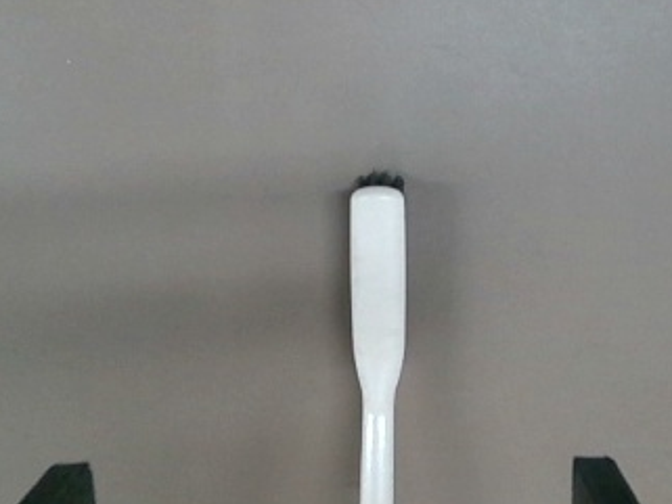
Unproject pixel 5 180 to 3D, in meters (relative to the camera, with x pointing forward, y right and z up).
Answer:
(0.647, -0.258, 0.057)

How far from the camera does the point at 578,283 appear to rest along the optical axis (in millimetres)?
618

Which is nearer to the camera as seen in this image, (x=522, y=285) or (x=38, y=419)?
(x=522, y=285)

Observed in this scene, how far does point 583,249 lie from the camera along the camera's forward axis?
612 mm

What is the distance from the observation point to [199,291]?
0.650 metres

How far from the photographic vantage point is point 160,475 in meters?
0.688

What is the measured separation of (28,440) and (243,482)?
0.590ft

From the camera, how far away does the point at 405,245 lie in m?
0.590

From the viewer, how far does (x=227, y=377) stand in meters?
0.664

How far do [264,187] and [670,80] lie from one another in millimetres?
316

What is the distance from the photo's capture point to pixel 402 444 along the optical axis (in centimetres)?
66.1

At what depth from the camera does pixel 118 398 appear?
676 mm

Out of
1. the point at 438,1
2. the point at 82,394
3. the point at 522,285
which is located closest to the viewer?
the point at 438,1

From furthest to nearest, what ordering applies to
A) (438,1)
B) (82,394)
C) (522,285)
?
(82,394)
(522,285)
(438,1)

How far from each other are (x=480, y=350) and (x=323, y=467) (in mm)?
160

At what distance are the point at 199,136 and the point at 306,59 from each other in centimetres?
10.1

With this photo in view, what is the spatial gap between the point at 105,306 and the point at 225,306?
0.096m

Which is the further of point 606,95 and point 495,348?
point 495,348

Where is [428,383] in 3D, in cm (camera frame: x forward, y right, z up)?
(64.8, 7.4, -10.3)

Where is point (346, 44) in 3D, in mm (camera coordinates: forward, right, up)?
(597, 8, 155)

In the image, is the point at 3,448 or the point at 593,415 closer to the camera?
the point at 593,415

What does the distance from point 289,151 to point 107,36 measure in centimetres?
16.3

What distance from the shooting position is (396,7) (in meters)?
0.587
